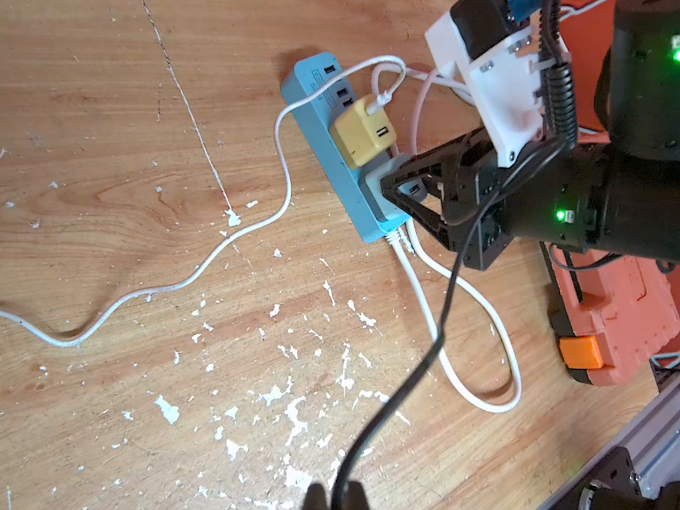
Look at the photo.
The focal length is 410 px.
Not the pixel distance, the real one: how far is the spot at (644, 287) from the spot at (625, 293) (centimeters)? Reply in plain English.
The direct distance between the spot at (644, 287) and the spot at (625, 293) works out to 4.9 centimeters.
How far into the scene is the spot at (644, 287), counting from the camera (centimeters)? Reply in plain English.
Seen from the camera, the spot at (644, 287) lies at a depth of 52.0 centimeters.
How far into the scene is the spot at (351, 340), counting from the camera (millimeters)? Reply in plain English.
The spot at (351, 340) lies at roughly 361 millimeters from the camera.
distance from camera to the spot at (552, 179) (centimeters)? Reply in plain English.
Measured from the camera, the spot at (552, 179) is 24.5 centimeters away.
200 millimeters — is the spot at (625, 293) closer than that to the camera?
No
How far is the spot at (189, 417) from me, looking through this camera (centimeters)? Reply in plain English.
Seen from the camera, the spot at (189, 417) lies at a depth of 28.4 centimeters.
